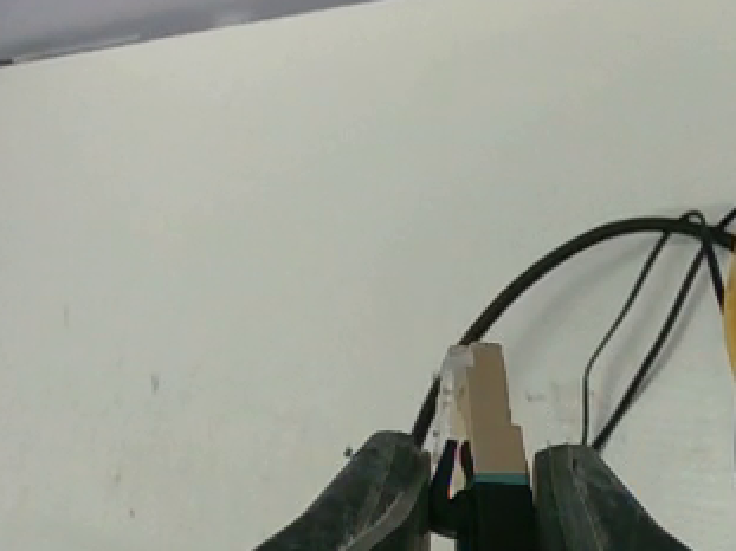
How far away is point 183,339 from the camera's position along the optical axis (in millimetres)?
613

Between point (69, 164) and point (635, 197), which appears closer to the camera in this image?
point (635, 197)

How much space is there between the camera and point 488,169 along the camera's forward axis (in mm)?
488

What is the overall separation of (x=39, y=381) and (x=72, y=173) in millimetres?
146

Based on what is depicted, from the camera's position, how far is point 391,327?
504 millimetres

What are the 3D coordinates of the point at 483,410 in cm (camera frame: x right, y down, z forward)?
(1.6, 1.9, 14.0)

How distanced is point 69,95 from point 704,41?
496 mm

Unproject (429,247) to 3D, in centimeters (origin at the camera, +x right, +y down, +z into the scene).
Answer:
(3.1, -1.3, 50.1)

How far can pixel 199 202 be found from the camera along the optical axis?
25.03 inches

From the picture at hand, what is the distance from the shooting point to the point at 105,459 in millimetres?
633

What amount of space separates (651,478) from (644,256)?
0.09m

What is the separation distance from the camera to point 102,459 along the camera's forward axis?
63.5 cm

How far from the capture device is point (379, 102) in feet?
1.81

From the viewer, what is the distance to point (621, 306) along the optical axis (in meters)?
0.42

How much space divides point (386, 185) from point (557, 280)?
123mm

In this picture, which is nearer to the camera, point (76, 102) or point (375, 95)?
point (375, 95)

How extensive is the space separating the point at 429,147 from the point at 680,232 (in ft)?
0.50

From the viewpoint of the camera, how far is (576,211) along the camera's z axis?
447mm

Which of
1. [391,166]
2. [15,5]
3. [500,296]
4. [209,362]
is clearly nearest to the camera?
[500,296]

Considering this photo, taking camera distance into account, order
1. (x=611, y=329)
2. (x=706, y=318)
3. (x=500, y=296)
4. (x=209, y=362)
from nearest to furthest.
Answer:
(x=706, y=318) → (x=611, y=329) → (x=500, y=296) → (x=209, y=362)

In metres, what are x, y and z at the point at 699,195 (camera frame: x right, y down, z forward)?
(0.135, -0.033, 0.407)

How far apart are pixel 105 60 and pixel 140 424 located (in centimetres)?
27.6

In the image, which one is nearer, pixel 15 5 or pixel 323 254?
pixel 323 254
